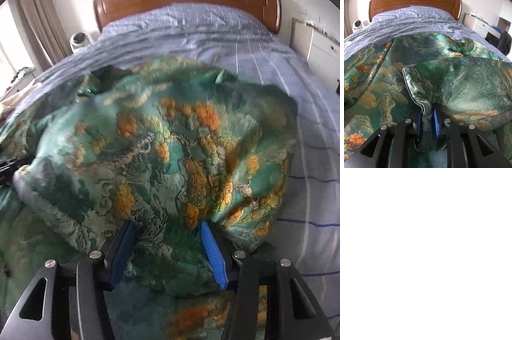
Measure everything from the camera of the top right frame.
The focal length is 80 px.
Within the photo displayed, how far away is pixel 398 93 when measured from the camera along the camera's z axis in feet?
0.312

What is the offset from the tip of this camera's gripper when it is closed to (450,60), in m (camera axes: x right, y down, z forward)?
(0.042, -0.079, 0.005)

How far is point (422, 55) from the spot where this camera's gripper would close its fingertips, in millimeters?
99

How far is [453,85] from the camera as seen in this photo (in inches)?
4.68

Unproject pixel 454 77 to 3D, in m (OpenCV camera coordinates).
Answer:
(0.043, -0.010, 0.125)

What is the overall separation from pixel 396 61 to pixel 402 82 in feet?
0.143

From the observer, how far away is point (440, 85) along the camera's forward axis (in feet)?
0.392

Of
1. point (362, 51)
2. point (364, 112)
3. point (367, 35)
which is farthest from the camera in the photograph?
point (367, 35)

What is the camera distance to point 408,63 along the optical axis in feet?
0.434

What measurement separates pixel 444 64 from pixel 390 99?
3.92 inches

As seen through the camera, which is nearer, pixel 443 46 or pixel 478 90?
pixel 478 90

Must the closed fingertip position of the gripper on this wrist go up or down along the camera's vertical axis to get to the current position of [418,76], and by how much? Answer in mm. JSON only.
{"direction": "up", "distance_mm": 49}

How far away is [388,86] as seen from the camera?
0.097 m

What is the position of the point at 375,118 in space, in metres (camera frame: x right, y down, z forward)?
(-0.059, 0.038, 0.070)

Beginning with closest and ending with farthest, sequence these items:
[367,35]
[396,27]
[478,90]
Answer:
[478,90], [367,35], [396,27]

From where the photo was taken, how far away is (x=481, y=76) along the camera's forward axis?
0.418ft

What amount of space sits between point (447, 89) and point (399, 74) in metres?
0.075

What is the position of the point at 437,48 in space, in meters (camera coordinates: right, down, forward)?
(0.024, -0.084, 0.178)

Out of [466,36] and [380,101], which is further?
[466,36]

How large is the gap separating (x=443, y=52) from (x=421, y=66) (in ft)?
0.269

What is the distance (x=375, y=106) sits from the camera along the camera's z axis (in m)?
0.078

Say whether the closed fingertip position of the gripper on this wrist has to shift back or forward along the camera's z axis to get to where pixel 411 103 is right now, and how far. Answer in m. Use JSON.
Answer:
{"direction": "back", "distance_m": 0.032}

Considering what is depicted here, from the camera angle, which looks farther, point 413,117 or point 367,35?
point 367,35

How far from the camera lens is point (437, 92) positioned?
11.5cm

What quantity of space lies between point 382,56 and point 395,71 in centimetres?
4.5

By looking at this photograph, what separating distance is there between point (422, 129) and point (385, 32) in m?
0.442

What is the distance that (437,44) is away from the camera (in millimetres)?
187
